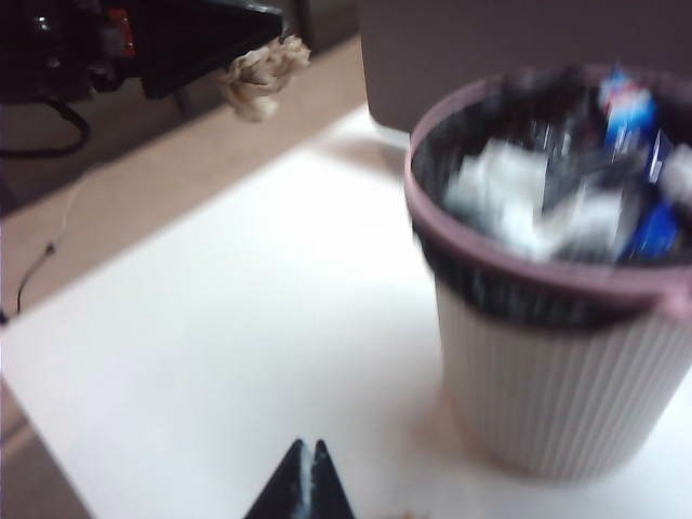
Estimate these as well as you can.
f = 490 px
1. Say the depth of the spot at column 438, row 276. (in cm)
32 centimeters
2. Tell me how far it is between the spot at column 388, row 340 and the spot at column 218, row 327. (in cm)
22 centimeters
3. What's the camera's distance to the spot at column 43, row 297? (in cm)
195 centimeters
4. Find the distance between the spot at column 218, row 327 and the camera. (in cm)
63 centimeters
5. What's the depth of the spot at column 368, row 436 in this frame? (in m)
0.48 meters
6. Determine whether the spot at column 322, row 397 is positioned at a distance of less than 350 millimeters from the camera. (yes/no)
no
